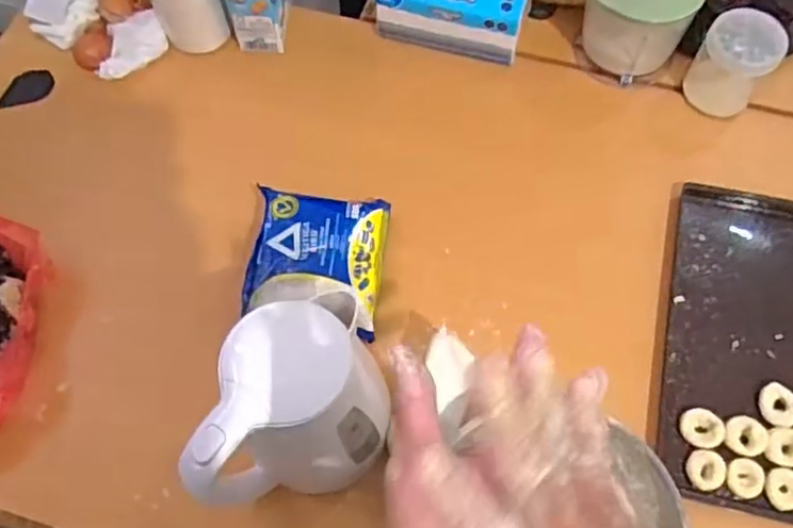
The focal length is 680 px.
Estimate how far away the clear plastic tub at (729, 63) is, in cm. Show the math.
Endpoints: (770, 14), (694, 108)
True size ~ 14.7 cm
Size in pixels = sqrt((770 - 694)**2 + (108 - 14)**2) = 121 px
Depth = focal length * true size / size in pixels = 680 * 14.7 / 121 = 82.6 cm
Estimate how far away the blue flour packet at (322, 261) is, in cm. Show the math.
Endpoints: (383, 199), (365, 342)
True size ~ 16.0 cm
Size in pixels = sqrt((383 - 365)**2 + (342 - 199)**2) = 144 px
Depth = focal length * true size / size in pixels = 680 * 16.0 / 144 = 75.6 cm
